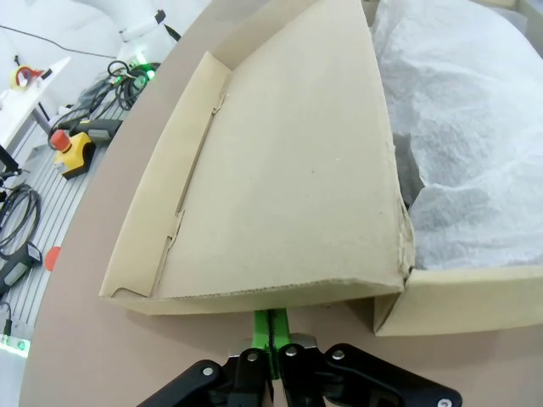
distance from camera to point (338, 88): 6.2 inches.
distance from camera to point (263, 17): 12.9 inches.
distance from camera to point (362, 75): 5.7 inches.
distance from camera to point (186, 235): 9.6 inches.
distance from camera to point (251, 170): 7.7 inches.
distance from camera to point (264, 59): 12.3 inches.
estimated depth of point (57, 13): 55.5 inches.
